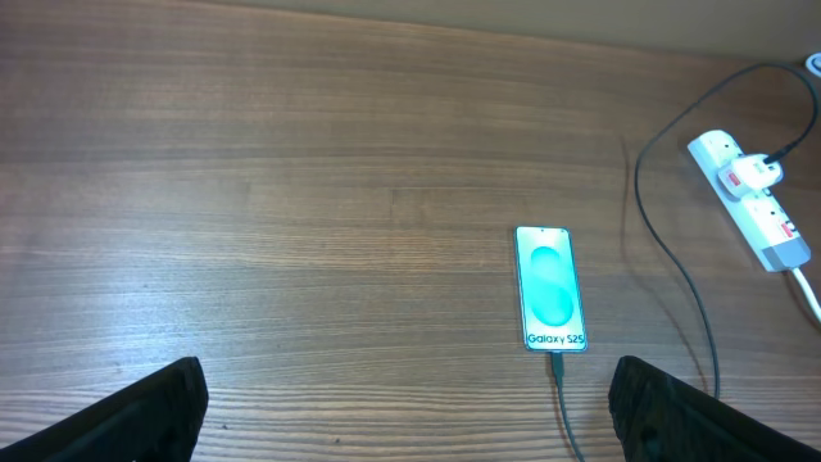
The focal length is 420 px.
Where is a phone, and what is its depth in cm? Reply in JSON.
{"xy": [548, 281], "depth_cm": 47.8}
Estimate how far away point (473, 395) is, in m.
0.421
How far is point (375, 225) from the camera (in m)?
0.477
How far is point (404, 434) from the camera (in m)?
0.398
